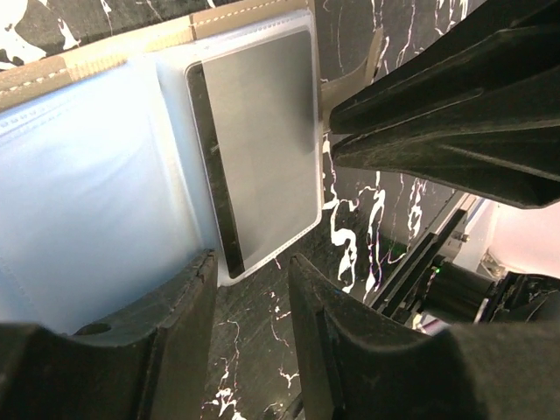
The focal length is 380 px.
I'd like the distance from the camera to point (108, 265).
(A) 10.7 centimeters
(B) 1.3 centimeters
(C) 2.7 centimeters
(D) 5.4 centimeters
A
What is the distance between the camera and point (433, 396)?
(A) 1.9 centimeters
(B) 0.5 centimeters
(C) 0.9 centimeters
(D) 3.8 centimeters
D
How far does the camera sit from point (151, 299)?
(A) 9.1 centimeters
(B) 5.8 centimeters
A
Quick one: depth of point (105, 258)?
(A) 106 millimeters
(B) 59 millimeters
A
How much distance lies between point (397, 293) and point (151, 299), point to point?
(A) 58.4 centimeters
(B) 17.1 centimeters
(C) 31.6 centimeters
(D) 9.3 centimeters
C
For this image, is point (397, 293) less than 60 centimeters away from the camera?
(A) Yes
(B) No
A
